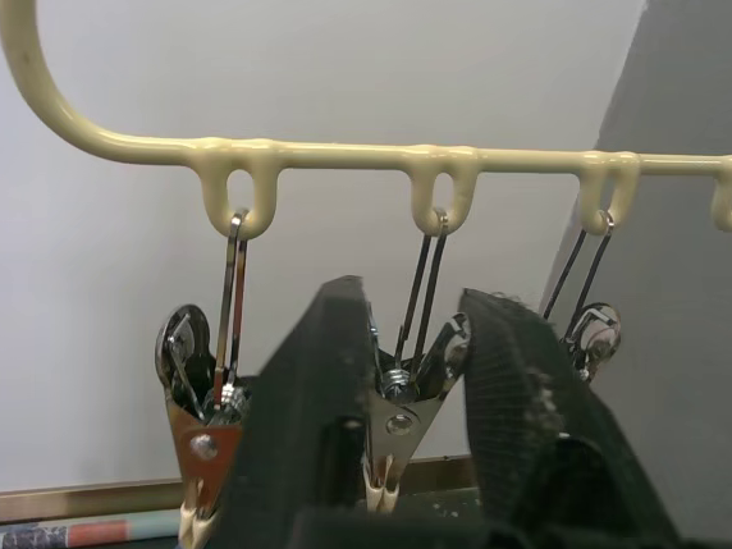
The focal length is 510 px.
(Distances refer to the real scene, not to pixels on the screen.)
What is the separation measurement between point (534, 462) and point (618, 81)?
76.7cm

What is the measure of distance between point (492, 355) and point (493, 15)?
623 millimetres

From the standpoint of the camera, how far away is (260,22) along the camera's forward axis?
21.18 inches

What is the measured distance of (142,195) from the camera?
0.61 m

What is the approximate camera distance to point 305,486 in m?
0.06

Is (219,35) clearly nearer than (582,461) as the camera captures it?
No

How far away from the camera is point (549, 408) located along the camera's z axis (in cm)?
6.7

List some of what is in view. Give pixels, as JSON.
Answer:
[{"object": "clip", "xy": [397, 426]}]

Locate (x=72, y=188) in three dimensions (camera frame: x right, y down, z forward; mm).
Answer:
(-349, -102, 596)

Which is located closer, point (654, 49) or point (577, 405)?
point (577, 405)

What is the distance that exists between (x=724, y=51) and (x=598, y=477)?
2.265ft

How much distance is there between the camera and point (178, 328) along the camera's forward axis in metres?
0.18

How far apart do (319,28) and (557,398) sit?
1.873ft

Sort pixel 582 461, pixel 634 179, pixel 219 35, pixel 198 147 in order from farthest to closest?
pixel 219 35 > pixel 634 179 > pixel 198 147 > pixel 582 461

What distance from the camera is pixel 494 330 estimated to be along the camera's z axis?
83 mm

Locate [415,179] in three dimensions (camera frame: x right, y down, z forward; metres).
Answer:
(0.013, -0.025, 0.134)

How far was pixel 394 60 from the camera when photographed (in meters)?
0.59

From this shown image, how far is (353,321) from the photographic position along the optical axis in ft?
0.26
